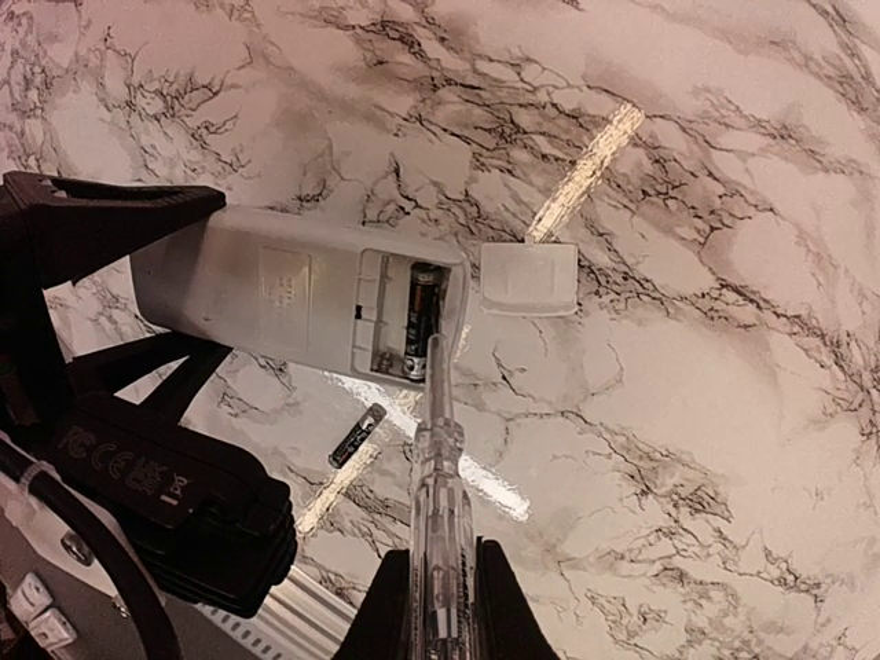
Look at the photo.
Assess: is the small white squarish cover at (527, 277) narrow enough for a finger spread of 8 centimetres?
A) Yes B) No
A)
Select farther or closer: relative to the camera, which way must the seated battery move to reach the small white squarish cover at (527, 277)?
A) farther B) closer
A)
